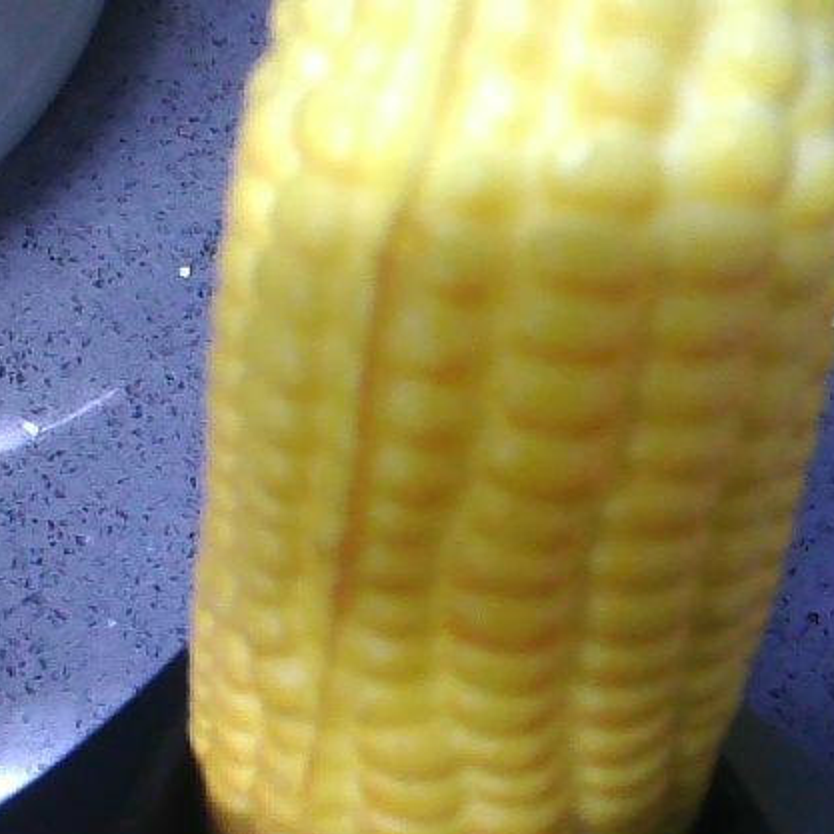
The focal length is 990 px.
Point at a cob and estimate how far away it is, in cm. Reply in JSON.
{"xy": [541, 245], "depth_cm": 6.2}
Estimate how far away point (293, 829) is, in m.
0.082
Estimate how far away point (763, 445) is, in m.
0.072
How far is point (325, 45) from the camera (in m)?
0.066
